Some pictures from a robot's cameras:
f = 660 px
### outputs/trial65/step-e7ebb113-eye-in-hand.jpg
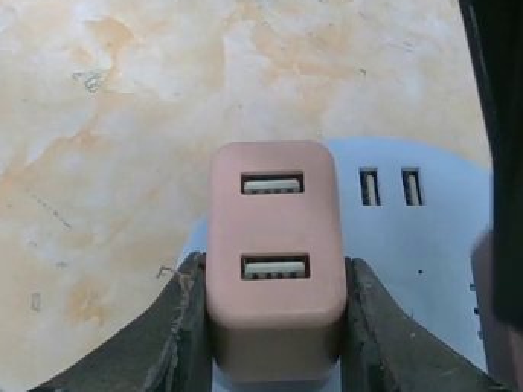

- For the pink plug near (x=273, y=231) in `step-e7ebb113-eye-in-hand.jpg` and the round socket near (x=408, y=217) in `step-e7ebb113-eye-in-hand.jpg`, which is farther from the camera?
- The round socket
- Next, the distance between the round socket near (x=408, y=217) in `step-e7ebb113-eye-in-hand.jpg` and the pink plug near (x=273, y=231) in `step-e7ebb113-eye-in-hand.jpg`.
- ~6.9 cm
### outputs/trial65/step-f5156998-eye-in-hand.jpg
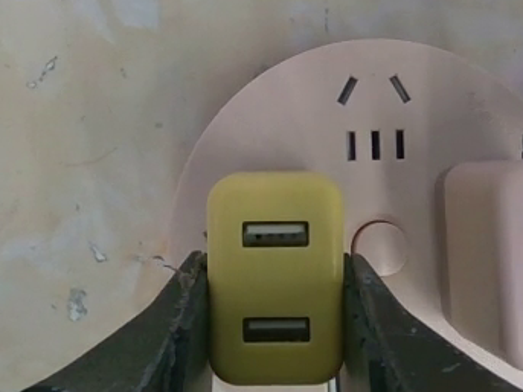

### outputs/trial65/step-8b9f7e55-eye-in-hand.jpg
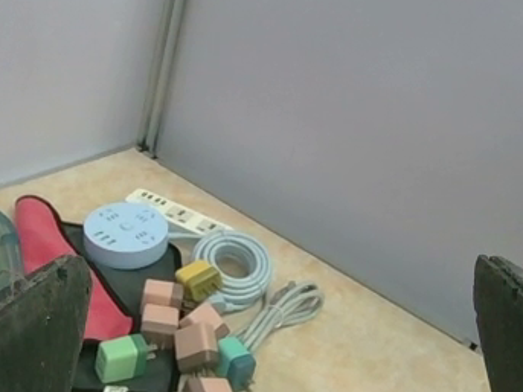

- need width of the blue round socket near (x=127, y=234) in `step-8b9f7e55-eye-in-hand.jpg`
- ~10.5 cm
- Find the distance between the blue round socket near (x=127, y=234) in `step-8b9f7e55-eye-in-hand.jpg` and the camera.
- ~84.5 cm
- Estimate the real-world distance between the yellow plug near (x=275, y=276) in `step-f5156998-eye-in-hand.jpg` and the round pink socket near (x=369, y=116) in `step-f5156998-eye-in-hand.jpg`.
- ~6.0 cm
